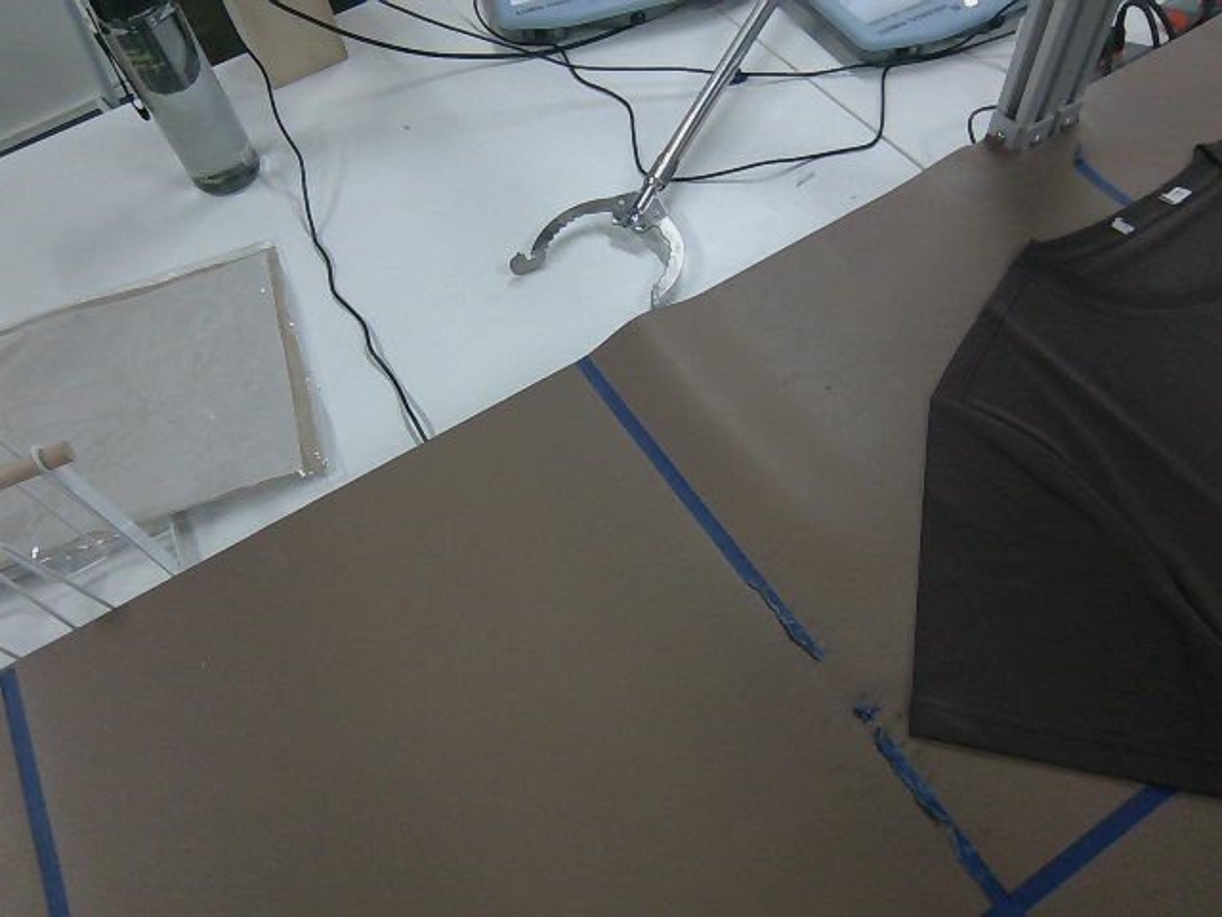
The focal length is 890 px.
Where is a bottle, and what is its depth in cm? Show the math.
Pixel: (146, 33)
Opposite edges: (147, 106), (208, 67)
Size in pixels = √((208 - 147)² + (106 - 67)²) = 72 px
Real size ≈ 6.5 cm
Distance from the camera = focal length × real size / size in pixels = 890 × 6.5 / 72 = 80.3 cm
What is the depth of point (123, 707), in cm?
51.0
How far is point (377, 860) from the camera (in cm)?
45.4
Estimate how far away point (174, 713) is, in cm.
50.5
